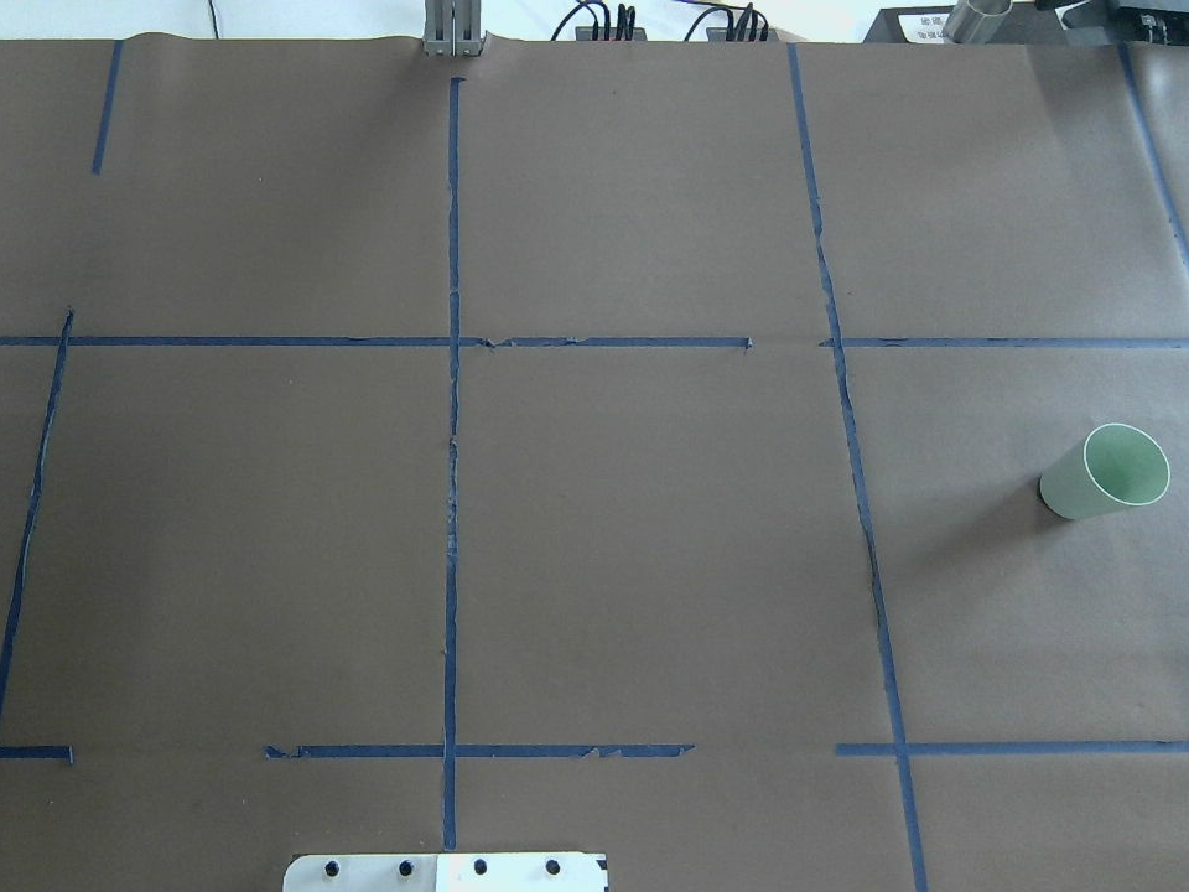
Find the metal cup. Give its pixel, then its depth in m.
(974, 21), 1.075 m
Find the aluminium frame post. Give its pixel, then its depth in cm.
(452, 27), 99.4 cm
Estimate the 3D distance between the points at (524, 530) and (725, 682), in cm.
22.8
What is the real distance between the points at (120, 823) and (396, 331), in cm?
52.1
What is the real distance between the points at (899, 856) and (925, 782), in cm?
6.7
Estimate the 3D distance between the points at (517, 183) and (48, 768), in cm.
74.6
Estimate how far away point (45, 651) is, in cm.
78.2
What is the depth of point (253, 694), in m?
0.769
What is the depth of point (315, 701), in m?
0.766
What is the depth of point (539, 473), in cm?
84.8
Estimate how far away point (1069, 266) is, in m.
0.933
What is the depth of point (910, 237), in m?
0.944
